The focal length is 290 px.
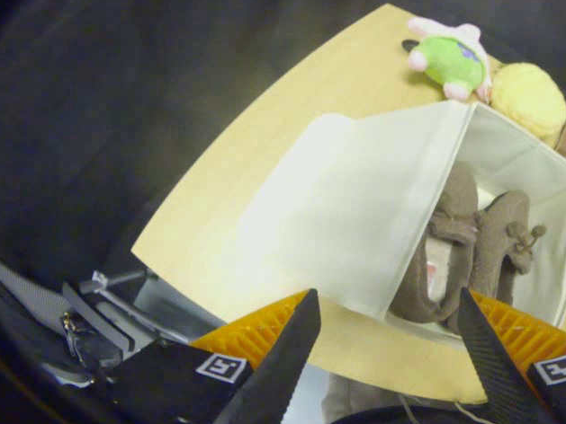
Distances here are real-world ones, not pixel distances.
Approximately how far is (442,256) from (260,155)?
299 millimetres

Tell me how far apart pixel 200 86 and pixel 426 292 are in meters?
0.726

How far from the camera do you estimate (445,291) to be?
29.0 centimetres

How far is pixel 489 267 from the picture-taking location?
25.3 cm

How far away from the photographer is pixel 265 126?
17.91 inches

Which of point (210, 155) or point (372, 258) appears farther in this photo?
point (210, 155)

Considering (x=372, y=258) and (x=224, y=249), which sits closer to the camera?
(x=372, y=258)

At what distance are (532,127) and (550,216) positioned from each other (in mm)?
225

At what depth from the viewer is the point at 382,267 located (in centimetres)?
22.0

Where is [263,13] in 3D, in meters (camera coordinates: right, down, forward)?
(-0.111, -0.549, 0.586)

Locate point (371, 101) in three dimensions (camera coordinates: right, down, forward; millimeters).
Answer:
(141, -220, 458)

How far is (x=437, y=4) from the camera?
0.559 meters

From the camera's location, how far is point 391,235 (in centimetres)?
22.9

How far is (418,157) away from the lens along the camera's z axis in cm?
25.0

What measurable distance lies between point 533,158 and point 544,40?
0.595 metres

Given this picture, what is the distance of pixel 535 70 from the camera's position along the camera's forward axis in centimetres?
35.9

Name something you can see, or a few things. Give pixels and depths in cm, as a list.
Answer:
- table (250, 148): 44.2 cm
- open storage box (358, 202): 29.1 cm

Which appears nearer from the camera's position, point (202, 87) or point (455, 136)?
point (455, 136)
